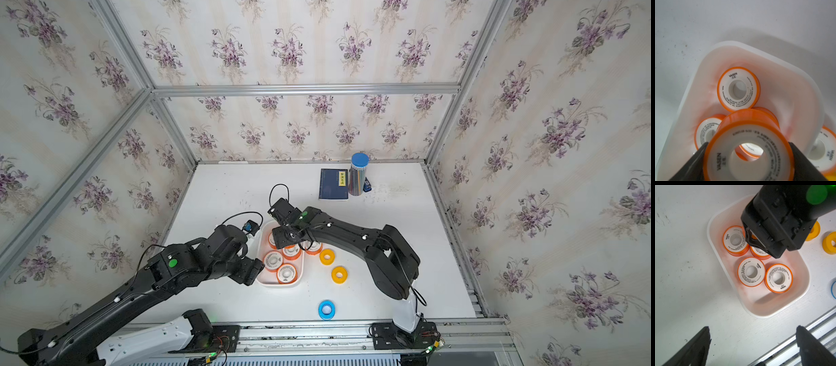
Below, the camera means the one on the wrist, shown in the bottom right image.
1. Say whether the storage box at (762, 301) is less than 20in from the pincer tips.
Yes
